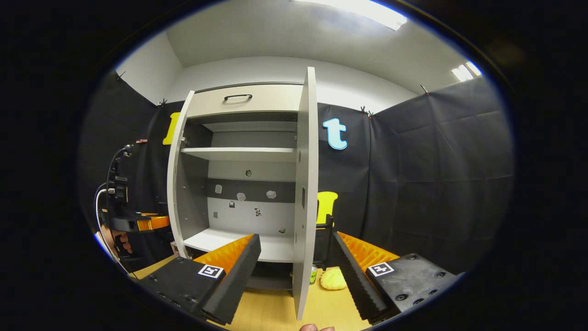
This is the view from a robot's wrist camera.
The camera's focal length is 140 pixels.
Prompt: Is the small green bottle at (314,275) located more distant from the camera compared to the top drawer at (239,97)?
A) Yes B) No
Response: A)

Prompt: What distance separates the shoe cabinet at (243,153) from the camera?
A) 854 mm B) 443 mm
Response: B)

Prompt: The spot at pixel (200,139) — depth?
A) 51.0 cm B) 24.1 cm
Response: A)

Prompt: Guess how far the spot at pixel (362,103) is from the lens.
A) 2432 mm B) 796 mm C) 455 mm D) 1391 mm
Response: B)

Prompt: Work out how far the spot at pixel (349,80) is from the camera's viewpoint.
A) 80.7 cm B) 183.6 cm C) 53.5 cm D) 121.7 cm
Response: A)

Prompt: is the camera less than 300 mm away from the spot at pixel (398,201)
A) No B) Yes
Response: A)

